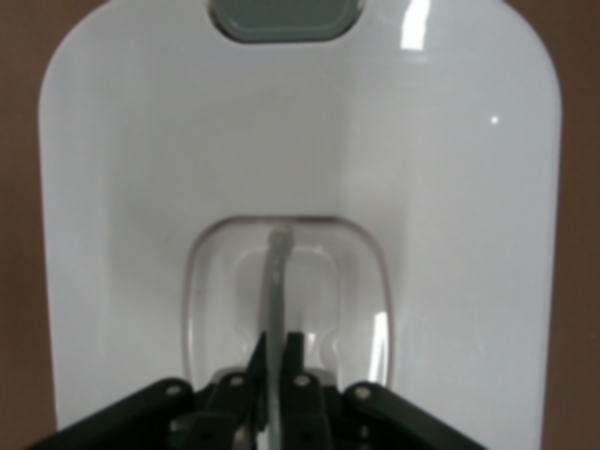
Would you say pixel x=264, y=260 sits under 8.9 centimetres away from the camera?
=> no
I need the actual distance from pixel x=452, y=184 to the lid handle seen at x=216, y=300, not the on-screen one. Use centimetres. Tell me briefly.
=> Around 11.7 centimetres, point to point.
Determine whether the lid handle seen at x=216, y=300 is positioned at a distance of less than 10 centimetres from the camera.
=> no
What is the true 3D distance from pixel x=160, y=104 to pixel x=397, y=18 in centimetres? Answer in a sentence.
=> I get 10.6 centimetres.
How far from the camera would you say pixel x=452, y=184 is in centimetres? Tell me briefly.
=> About 15.4 centimetres from the camera.
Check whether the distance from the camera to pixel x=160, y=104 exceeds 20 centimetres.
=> no
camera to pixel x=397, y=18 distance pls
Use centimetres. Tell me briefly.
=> 14.6 centimetres from the camera.
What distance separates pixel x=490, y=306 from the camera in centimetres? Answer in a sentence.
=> It's 16.0 centimetres away.
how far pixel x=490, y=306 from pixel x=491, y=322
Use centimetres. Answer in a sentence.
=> I'd say 0.7 centimetres.
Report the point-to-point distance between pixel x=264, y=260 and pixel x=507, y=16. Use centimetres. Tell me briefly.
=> roughly 14.2 centimetres
